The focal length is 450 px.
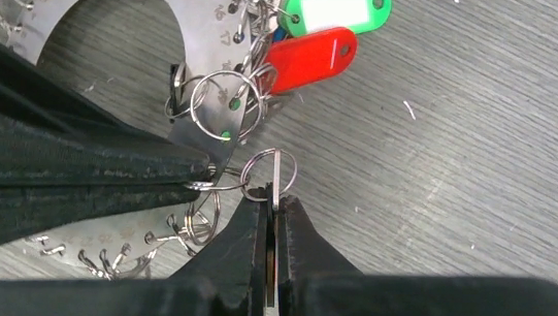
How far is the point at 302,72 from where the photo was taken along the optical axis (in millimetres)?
177

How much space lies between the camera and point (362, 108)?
0.200 meters

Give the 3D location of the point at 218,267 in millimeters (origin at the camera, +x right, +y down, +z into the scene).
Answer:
(-11, 21, 84)

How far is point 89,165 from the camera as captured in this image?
109 mm

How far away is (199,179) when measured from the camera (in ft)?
0.449

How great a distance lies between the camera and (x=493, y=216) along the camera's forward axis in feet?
0.662

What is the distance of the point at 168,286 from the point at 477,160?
0.628ft

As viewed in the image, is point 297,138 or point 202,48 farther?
point 297,138

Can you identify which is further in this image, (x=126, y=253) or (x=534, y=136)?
(x=534, y=136)

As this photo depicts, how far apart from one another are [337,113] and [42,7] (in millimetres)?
134

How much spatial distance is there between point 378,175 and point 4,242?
149 mm

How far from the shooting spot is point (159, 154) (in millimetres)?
125

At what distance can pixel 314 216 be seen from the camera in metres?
0.210

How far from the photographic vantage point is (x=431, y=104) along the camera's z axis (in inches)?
7.76

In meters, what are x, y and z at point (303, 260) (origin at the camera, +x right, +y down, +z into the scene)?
(0.005, 0.020, 0.088)

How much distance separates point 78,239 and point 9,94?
6.4 cm

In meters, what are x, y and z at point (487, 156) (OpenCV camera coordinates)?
(0.093, -0.001, 0.198)

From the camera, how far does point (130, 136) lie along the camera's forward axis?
0.131 meters

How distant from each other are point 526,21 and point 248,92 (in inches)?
5.07
